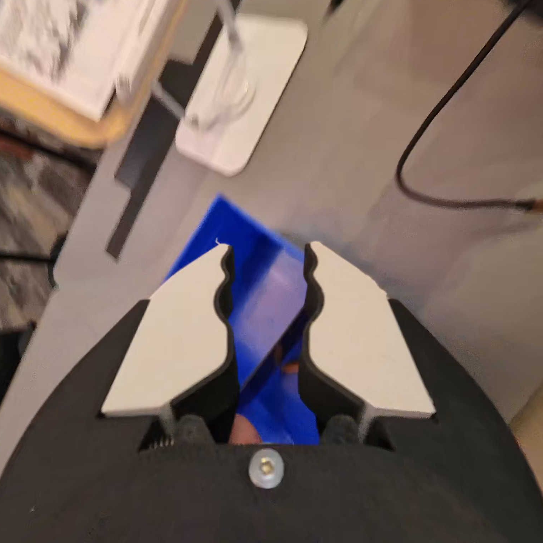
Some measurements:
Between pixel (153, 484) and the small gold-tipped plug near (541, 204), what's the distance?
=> 34.6 cm
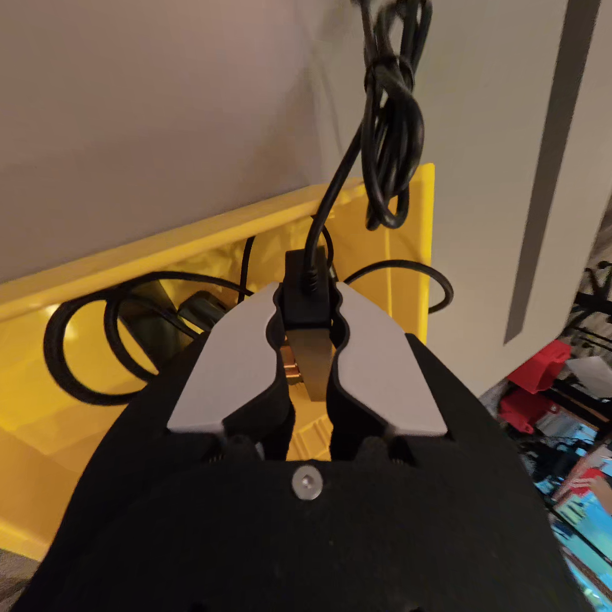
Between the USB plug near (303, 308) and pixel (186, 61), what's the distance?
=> 14.9 cm
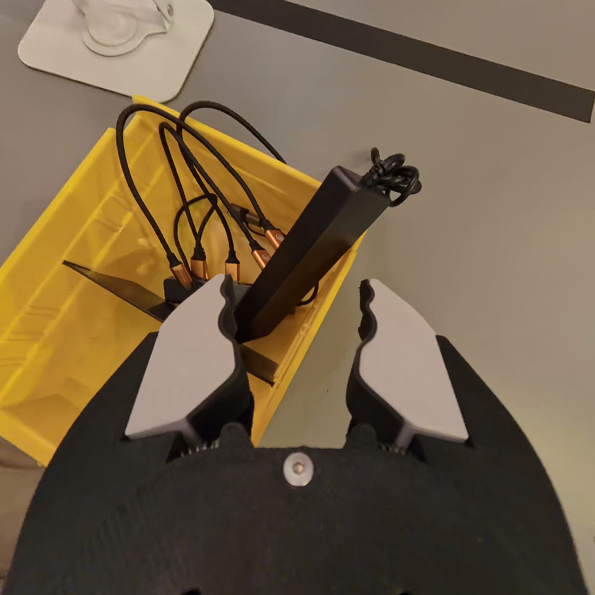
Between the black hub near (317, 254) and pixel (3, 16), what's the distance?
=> 57.3 cm
